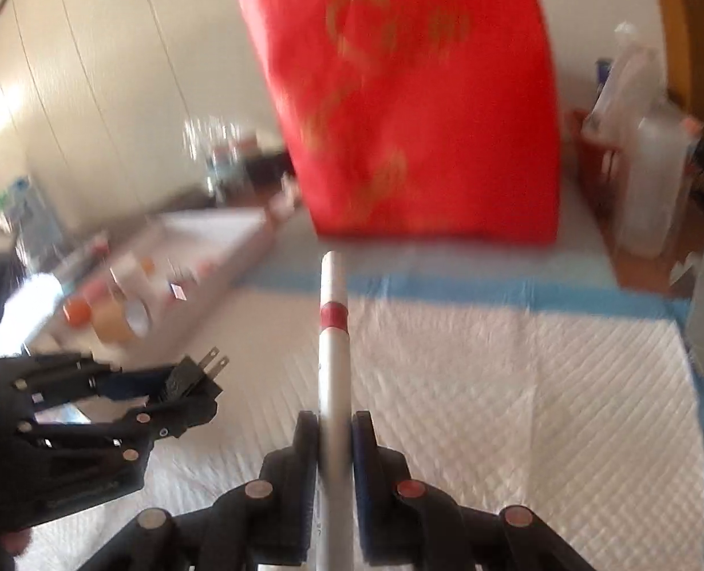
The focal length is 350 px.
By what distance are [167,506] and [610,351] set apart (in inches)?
13.01

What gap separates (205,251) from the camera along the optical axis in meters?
0.460

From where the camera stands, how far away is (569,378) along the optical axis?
0.198 meters

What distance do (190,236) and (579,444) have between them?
0.537 metres

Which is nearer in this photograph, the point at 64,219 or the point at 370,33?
the point at 370,33

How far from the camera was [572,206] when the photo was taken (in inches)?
14.64

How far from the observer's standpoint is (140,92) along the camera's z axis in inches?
31.35

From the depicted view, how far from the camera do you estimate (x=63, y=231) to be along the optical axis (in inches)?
53.06

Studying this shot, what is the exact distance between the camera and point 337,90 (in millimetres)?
273

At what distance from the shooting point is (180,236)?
0.509 meters

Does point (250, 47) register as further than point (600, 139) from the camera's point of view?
Yes

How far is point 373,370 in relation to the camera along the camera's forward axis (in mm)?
242

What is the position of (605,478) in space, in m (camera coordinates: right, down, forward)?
(0.146, 0.102, 0.138)

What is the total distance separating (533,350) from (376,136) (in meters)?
0.214

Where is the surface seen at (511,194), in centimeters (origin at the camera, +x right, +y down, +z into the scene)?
(13.7, -8.2, 27.7)

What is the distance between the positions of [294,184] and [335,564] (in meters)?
0.495

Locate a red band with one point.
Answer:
[333, 316]

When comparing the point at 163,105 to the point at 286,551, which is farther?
the point at 163,105
